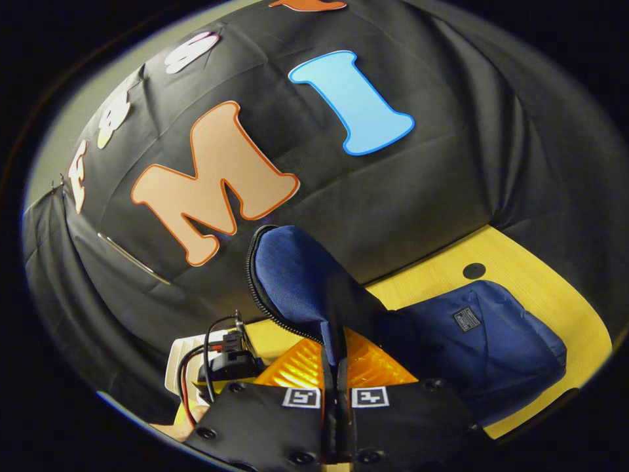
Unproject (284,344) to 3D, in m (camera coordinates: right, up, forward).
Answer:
(-0.087, -0.321, 0.480)

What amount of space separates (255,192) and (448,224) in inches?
16.77

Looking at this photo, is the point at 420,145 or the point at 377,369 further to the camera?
the point at 420,145

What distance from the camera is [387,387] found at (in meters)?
0.06

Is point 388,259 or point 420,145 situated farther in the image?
point 388,259

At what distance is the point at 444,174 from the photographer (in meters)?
0.35

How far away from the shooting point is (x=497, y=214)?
14.93 inches

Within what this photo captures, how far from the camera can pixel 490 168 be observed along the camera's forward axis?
0.33 metres

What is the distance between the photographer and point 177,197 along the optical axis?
1.270 feet

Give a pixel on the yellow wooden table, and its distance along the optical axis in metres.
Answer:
(441, 282), 0.365 metres

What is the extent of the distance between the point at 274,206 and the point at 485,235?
50.2cm

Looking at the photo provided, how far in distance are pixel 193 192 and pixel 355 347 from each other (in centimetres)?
43.5

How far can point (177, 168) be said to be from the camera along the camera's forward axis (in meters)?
0.36

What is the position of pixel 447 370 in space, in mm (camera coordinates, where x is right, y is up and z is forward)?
(158, -188, 166)

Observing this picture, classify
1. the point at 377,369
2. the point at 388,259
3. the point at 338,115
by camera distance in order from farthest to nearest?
the point at 388,259 → the point at 338,115 → the point at 377,369

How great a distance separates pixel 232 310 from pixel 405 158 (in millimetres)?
644

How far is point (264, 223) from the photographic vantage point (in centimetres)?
41.8

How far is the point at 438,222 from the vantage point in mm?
406
